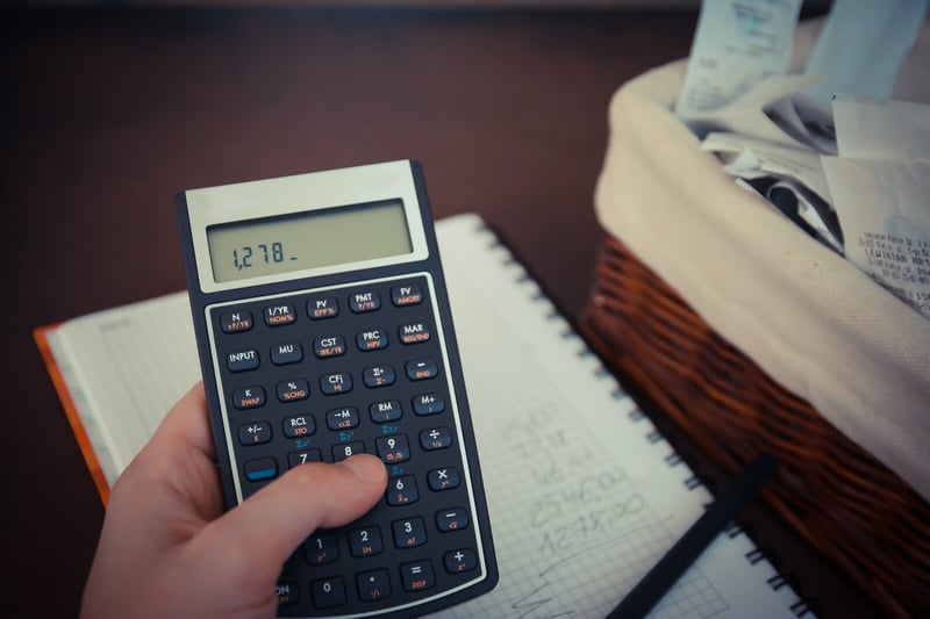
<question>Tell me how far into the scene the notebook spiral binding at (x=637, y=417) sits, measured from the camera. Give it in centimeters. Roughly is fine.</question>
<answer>49 cm</answer>
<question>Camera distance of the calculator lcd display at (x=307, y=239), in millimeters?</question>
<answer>432 mm</answer>
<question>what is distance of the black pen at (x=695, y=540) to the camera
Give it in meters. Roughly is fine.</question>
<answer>0.45 m</answer>
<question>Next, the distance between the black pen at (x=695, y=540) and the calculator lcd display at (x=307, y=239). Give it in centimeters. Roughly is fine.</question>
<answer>17 cm</answer>
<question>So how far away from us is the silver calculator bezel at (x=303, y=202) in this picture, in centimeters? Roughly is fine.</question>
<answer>43 cm</answer>
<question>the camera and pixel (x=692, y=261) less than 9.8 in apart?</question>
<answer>no</answer>
